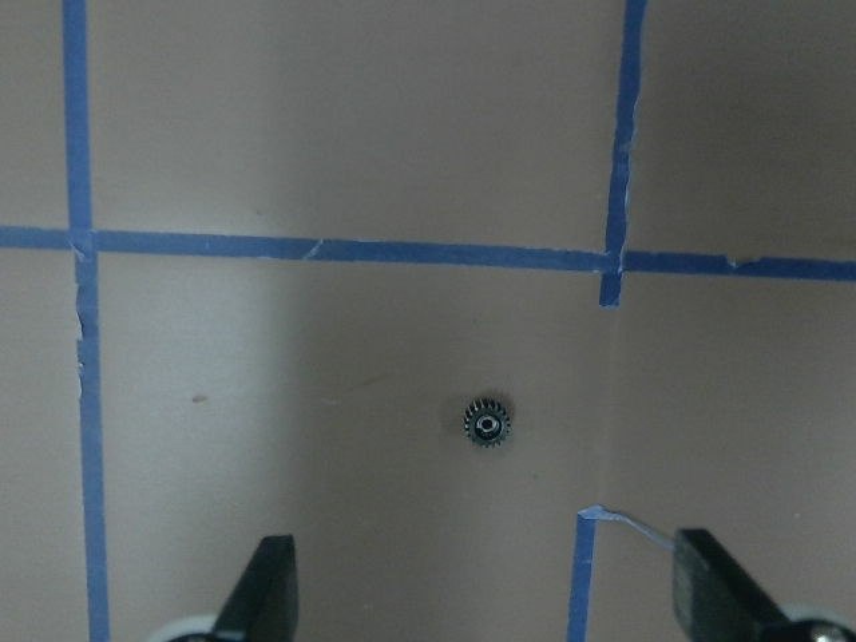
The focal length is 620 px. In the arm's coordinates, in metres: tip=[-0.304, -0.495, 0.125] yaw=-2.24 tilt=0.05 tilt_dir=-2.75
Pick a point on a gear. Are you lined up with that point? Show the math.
Gear: at (486, 417)
Going straight down, the gripper lands at: (446, 402)
Gap right in the picture ~ 0.018 m
Gap up in the picture ~ -0.007 m
Picture right, in the arm's axes = (cos(yaw), sin(yaw)) = (cos(-2.24), sin(-2.24)) = (-0.620, -0.784)
Picture up, in the arm's axes = (-sin(yaw), cos(yaw)) = (0.784, -0.620)
Move = gap right * picture right + gap up * picture up = 0.018 * (-0.620, -0.784) + (-0.007) * (0.784, -0.620) = (-0.017, -0.010) m
Goal = tip + move = (-0.304, -0.495) + (-0.017, -0.010) = (-0.321, -0.505) m
Length of the move = sqrt((-0.017)**2 + (-0.010)**2) = 0.01972 m
Lined up (within 0.02 m)? 0.01972 < 0.02, so yes
